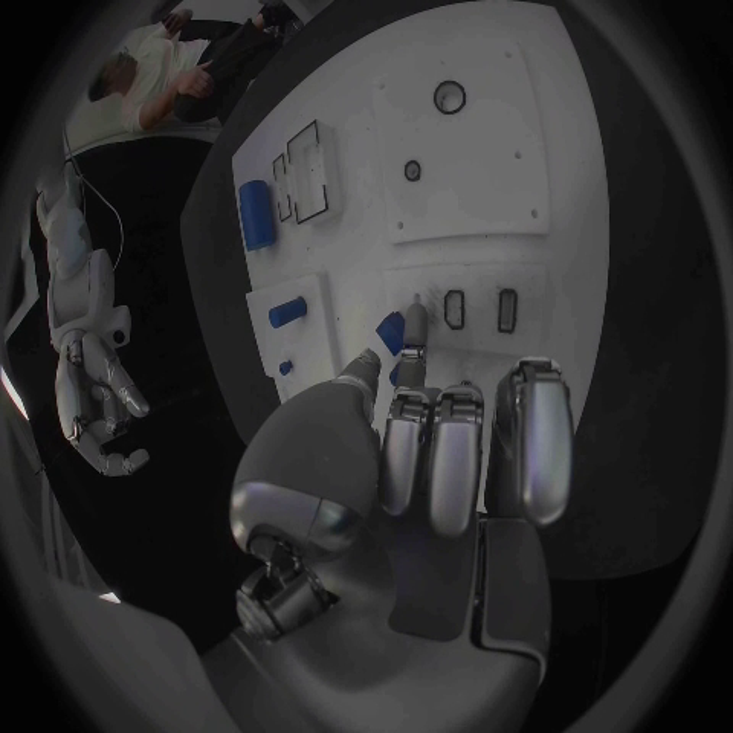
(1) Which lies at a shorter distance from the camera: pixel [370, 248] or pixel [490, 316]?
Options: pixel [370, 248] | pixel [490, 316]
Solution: pixel [490, 316]
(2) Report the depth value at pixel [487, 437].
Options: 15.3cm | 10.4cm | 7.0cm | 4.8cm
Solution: 15.3cm
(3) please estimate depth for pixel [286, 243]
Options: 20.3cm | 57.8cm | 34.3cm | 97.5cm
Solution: 20.3cm
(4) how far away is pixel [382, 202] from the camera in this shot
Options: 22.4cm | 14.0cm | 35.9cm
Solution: 14.0cm
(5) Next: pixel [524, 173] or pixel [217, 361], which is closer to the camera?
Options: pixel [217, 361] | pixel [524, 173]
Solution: pixel [524, 173]
